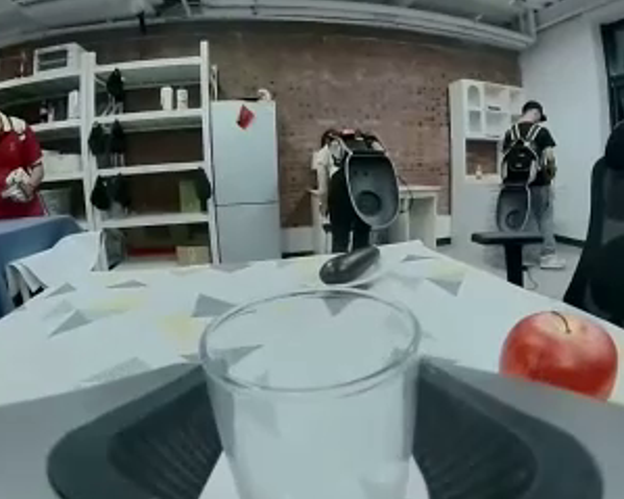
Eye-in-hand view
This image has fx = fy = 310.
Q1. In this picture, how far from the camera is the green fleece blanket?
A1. This photo doesn't show any green fleece blanket.

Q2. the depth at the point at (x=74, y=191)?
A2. Roughly 250 centimeters from the viewpoint.

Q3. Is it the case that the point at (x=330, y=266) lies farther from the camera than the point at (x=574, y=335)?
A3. yes

